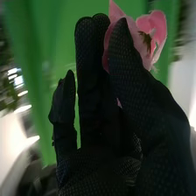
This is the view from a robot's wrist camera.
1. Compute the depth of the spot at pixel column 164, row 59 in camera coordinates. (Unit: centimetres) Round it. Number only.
121
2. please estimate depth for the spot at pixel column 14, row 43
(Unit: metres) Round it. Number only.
1.00
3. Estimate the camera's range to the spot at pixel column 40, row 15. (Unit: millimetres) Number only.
1057
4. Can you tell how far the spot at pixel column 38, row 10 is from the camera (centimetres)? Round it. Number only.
105
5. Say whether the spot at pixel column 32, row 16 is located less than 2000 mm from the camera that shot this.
Yes
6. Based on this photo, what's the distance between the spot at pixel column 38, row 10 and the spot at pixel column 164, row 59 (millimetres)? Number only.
1484
